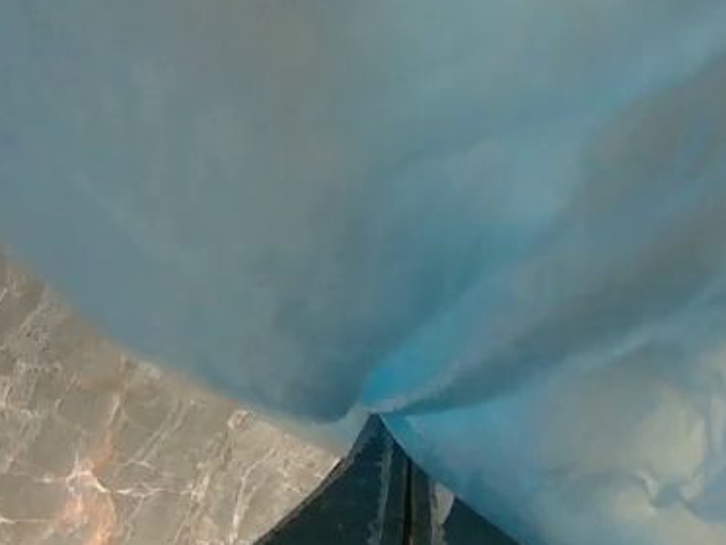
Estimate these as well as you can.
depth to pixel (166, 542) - 9.8 inches
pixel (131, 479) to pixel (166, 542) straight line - 0.9 inches
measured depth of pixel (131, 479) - 9.6 inches
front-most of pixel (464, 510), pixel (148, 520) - Pixel (464, 510)
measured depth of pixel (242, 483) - 10.3 inches
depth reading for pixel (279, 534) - 3.4 inches
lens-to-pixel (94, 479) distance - 9.4 inches
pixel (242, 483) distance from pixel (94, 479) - 1.8 inches
